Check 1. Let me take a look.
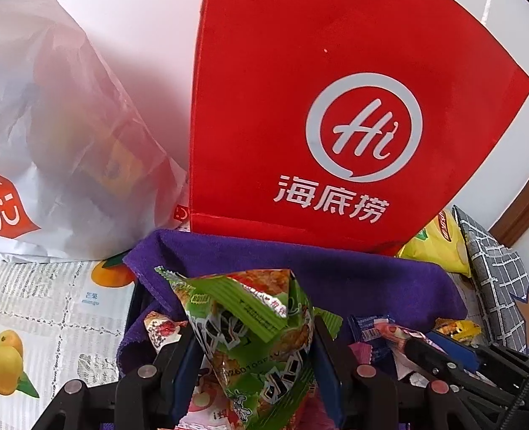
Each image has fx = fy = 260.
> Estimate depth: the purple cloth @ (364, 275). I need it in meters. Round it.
The camera is 0.25 metres from the purple cloth @ (364, 275).
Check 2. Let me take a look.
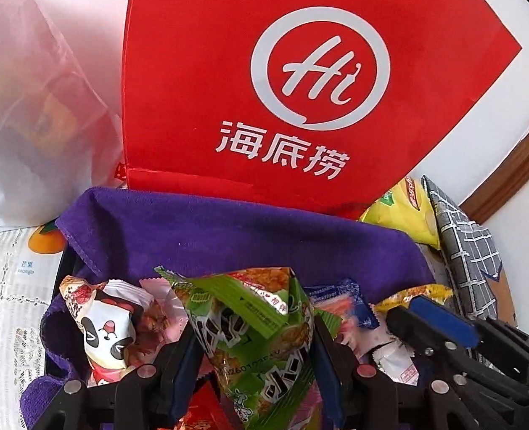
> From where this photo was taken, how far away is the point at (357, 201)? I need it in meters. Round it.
Looks like 0.23 metres.
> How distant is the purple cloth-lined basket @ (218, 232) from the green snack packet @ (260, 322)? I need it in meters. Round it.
approx 0.14 metres
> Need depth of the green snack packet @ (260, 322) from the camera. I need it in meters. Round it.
It's about 0.08 metres away.
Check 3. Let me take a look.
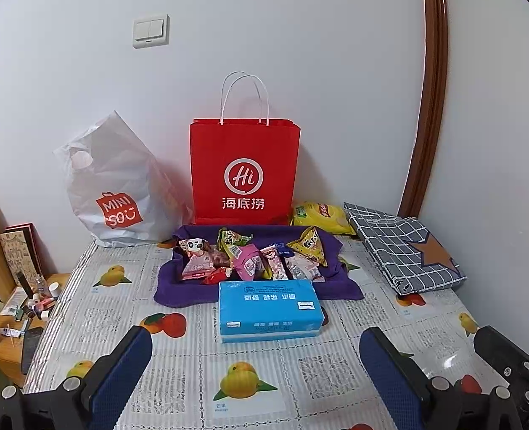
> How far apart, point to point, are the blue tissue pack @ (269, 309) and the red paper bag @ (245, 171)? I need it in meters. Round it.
I'd say 0.31 metres.
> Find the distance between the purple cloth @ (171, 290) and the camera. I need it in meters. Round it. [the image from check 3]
Around 0.41 metres.
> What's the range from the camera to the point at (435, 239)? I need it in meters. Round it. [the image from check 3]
Close to 0.64 metres.
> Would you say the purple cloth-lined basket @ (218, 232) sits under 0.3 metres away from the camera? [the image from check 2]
yes
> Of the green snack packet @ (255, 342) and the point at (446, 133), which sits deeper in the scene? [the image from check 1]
That would be the point at (446, 133).
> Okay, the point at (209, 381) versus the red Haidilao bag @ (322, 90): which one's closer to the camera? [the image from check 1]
That's the point at (209, 381).
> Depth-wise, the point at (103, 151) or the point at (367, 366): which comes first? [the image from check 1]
The point at (367, 366) is closer to the camera.
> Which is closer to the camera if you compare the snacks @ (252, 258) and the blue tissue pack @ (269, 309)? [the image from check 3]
The nearer one is the blue tissue pack.
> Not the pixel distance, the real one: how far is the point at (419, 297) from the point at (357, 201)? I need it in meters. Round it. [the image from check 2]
approx 0.10 metres
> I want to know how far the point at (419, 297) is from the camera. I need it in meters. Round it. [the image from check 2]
0.15 metres or so.
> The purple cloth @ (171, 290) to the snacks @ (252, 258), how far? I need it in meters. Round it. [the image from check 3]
It comes to 0.15 metres.
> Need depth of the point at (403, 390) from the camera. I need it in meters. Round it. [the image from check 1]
About 0.06 metres.
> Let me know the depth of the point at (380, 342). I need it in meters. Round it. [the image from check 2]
Its depth is about 0.19 metres.
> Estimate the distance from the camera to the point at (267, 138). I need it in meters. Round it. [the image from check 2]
0.17 metres from the camera.
